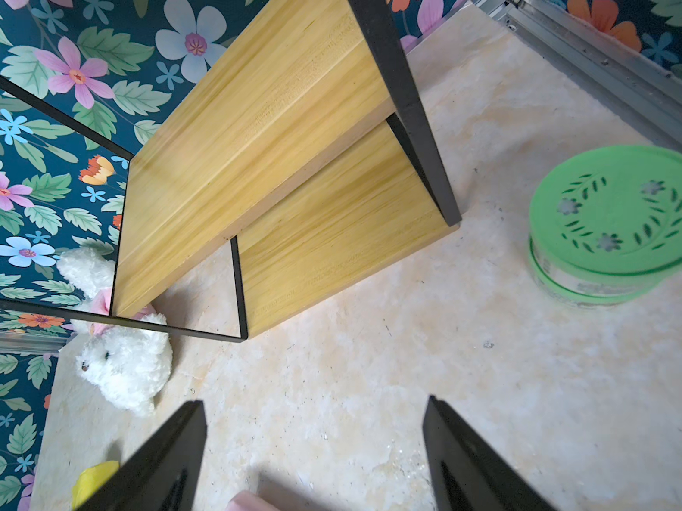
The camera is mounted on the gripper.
### quick check: the green-lidded jar at x=612, y=210 left or right of the tool tip
right

### Tell me whether the jaws would still fall short of the green-lidded jar at x=612, y=210 once pushed 130 mm along their axis. True or false?
false

### In this camera frame, is the green-lidded jar at x=612, y=210 above or below where the gripper is pointing, i.e. should it move up or down?
up

